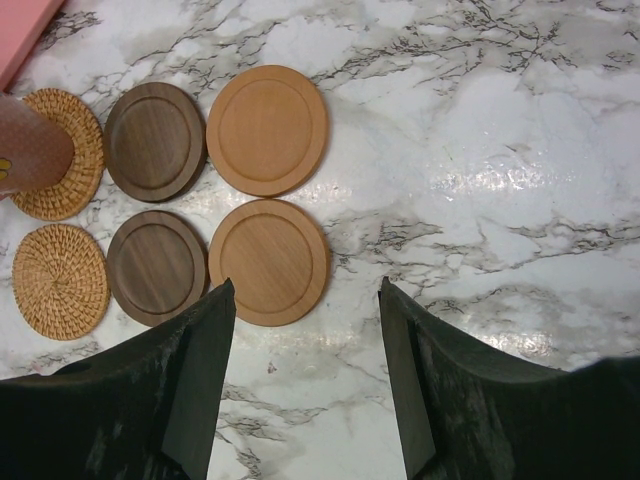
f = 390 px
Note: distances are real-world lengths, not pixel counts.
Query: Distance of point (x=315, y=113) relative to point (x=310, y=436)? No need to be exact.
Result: 23cm
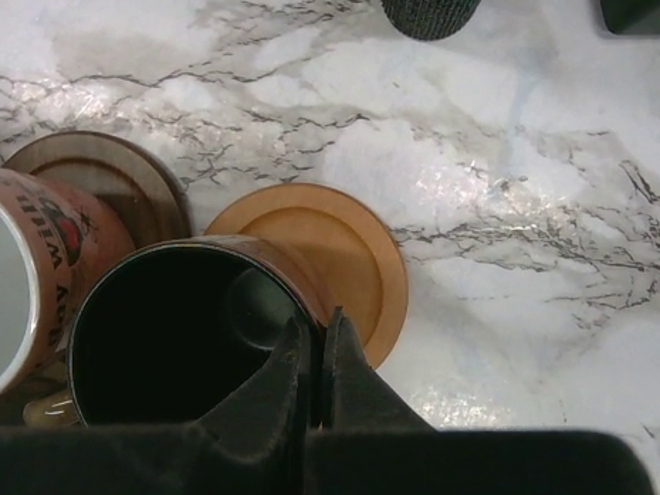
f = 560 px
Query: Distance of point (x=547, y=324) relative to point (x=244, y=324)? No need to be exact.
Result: 12cm
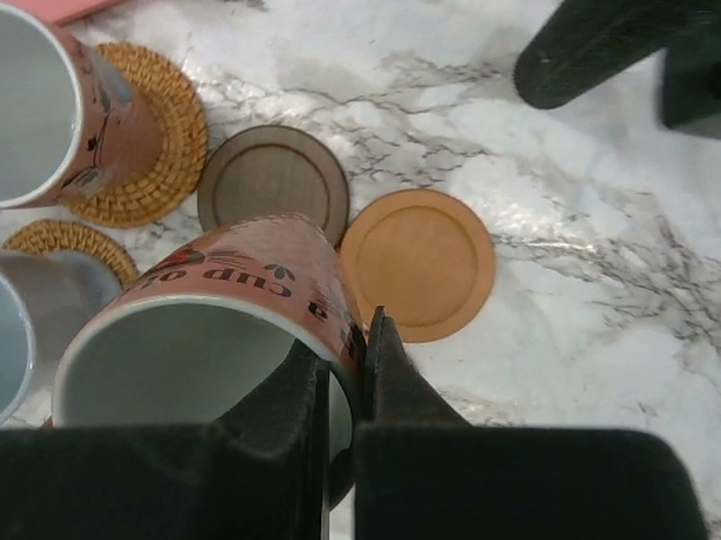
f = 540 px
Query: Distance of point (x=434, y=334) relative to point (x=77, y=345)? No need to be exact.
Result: 23cm
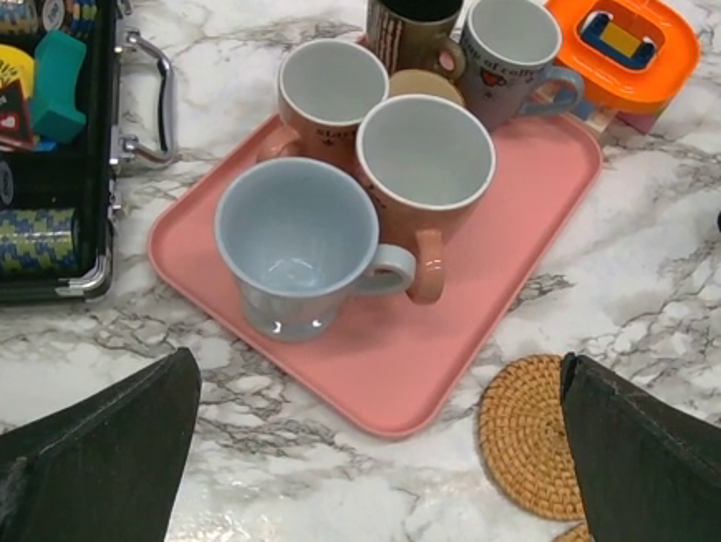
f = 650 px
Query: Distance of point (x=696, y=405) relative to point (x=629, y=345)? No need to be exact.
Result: 6cm
